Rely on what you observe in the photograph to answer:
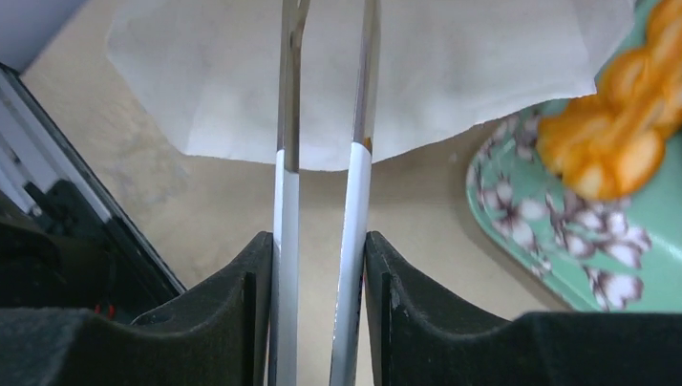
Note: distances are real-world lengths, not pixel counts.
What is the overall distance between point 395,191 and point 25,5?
1.499 ft

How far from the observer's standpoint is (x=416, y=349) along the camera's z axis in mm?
62

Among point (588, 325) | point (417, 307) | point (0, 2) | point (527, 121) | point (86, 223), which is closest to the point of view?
point (588, 325)

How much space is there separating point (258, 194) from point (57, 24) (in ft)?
1.18

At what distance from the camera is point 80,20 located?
43.4cm

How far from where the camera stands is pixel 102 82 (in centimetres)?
40.7

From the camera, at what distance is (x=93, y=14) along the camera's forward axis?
1.418 ft

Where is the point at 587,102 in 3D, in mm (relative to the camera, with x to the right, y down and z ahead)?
(164, -60, 279)

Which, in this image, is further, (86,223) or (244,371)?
(86,223)

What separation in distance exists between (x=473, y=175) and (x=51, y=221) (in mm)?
366

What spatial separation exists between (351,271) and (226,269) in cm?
4.1

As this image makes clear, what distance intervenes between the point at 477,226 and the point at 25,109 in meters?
0.46

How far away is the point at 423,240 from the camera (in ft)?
1.01

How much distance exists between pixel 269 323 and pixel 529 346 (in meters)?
0.09

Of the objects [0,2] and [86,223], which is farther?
[0,2]

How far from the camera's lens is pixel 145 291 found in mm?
336

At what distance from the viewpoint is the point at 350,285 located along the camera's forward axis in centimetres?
12.8

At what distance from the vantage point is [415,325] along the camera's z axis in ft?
0.22

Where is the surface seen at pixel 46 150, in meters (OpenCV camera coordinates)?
(-0.299, -0.043, 0.402)

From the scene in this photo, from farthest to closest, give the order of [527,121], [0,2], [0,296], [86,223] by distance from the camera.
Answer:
1. [0,2]
2. [86,223]
3. [527,121]
4. [0,296]

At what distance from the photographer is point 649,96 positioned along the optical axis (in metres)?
0.26

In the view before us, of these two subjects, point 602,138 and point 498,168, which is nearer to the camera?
point 602,138

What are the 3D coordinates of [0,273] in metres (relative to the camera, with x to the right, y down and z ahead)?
(-0.201, 0.048, 0.232)
